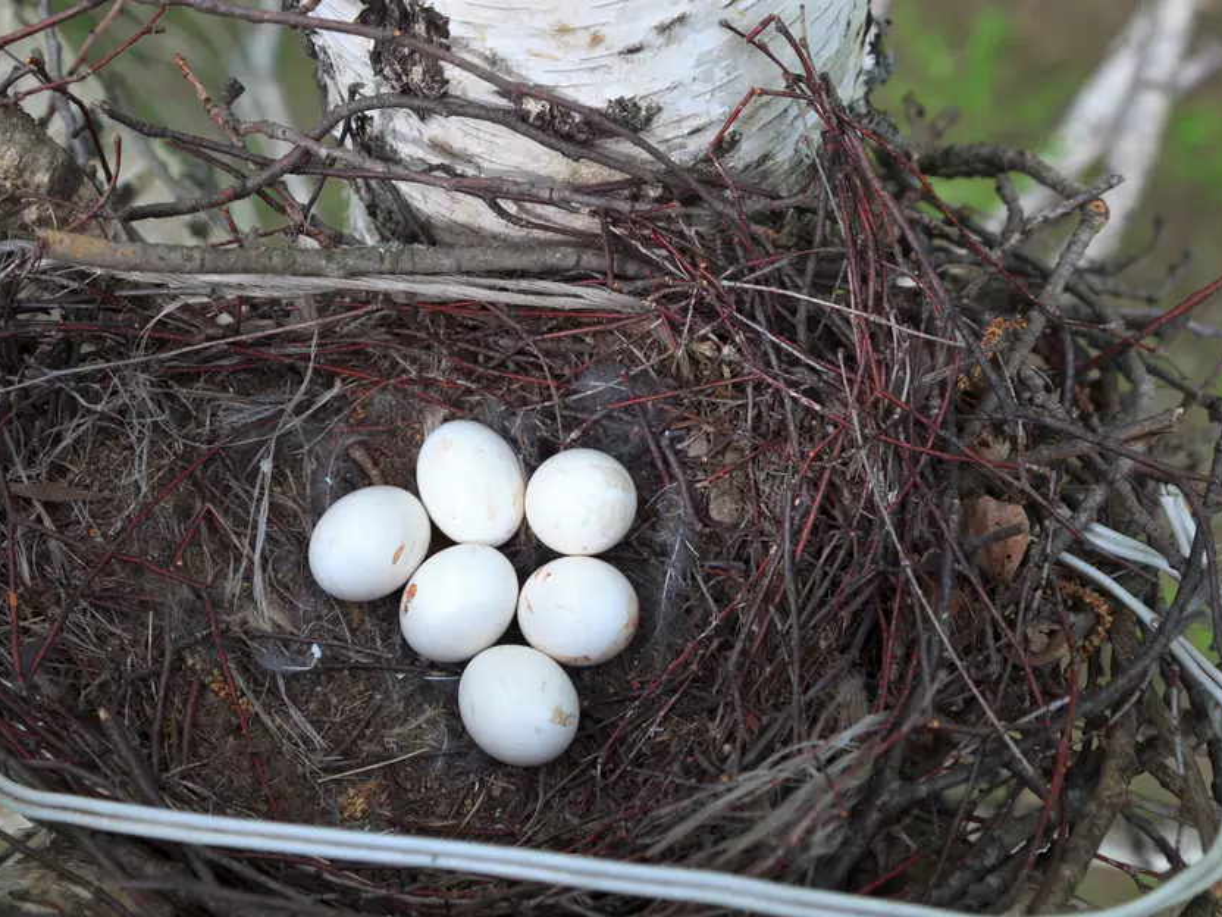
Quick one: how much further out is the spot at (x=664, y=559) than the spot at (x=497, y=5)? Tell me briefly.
Around 9.1 centimetres deeper.
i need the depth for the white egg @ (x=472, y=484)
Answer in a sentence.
It's 37.3 centimetres away.
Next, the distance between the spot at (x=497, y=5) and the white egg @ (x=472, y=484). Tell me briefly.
Looks like 13.6 centimetres.
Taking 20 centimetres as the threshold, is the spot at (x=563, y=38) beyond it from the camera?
Yes
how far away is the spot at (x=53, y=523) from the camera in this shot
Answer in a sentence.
Its depth is about 36.6 centimetres.
